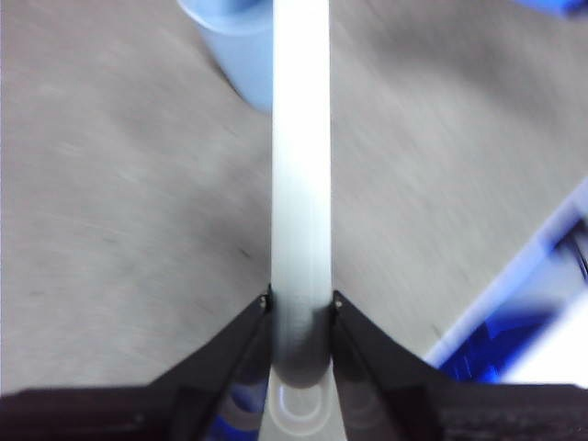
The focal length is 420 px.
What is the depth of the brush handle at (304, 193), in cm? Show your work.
Actual size ≈ 1.6 cm
Endpoints: (272, 193), (330, 193)
Size in the image = 330 - 272 = 58 px
Depth = focal length × actual size / size in the image = 420 × 1.6 / 58 = 11.6 cm
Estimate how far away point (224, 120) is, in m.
0.39
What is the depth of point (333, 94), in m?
0.38
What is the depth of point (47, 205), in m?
0.38
